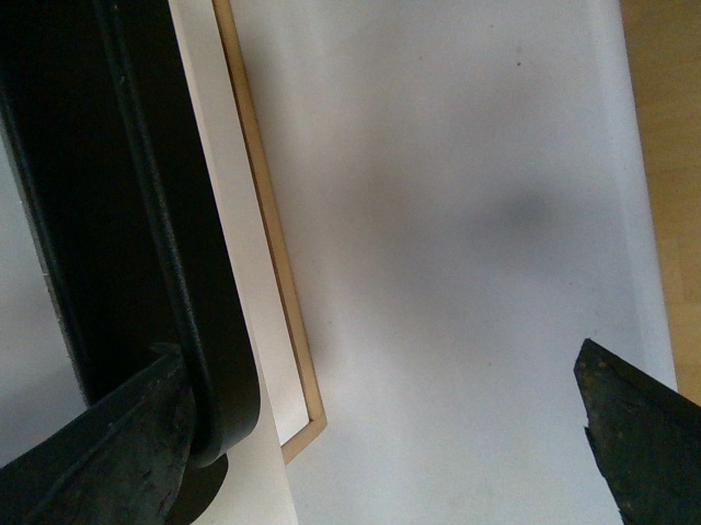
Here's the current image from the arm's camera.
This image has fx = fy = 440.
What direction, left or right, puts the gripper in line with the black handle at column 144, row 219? Left.
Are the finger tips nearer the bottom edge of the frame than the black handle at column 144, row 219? Yes.
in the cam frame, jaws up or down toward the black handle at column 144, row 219 Up.
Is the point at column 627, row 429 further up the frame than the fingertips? No.
